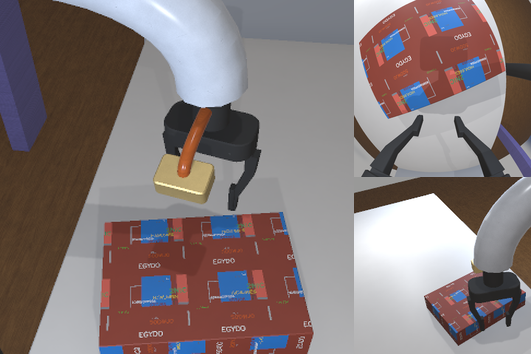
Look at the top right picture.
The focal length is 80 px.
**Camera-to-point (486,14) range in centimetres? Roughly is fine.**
11 cm

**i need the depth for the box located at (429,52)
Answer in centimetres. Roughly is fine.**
9 cm

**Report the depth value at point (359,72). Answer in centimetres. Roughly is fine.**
14 cm

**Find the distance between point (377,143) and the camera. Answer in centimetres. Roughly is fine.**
22 cm

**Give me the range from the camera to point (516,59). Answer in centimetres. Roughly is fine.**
94 cm

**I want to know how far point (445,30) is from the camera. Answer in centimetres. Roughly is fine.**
9 cm

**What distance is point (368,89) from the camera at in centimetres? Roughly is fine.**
15 cm

